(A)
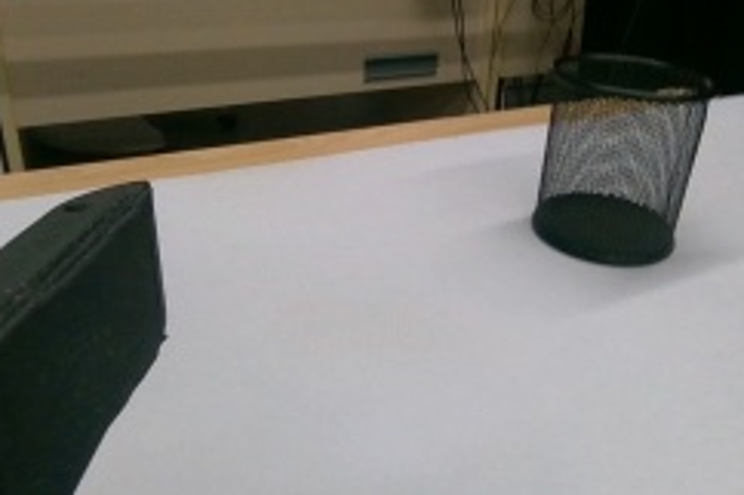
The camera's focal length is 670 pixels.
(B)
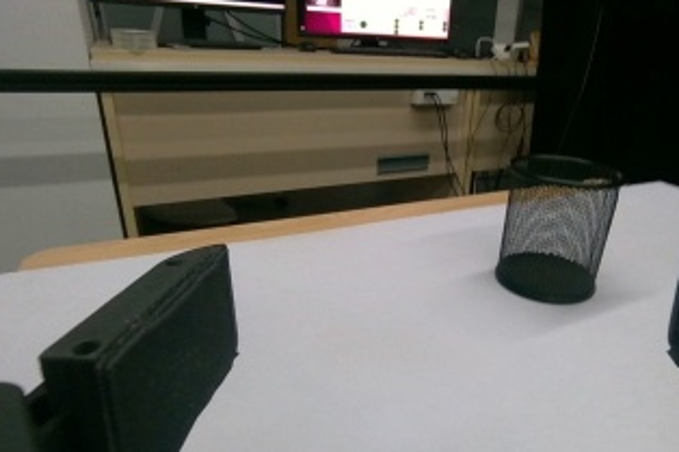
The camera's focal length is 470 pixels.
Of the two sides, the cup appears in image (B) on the right.
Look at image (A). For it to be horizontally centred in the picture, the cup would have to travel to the left.
